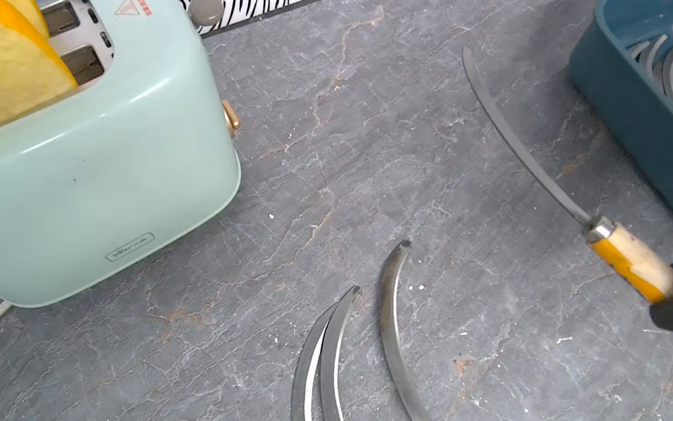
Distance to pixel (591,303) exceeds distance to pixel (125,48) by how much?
The distance from the camera to pixel (591,303) exceeds that to pixel (125,48) by 13.6 cm.

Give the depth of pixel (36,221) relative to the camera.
From the lens, pixel (36,221) is about 21.5 cm away.

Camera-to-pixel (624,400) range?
The depth of pixel (624,400) is 31.5 cm.

